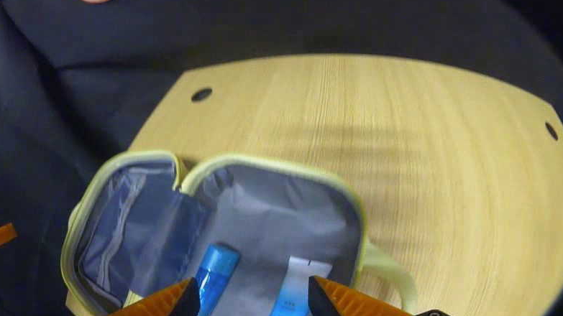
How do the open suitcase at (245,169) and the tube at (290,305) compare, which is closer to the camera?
the tube

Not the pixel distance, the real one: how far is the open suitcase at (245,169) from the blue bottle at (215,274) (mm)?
143 millimeters

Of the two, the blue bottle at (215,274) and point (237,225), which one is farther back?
point (237,225)

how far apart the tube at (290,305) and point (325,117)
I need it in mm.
307 millimeters

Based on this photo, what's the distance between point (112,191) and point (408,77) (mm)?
609 millimeters

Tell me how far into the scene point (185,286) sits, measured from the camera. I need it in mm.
112 millimeters

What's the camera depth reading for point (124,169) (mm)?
344 millimeters

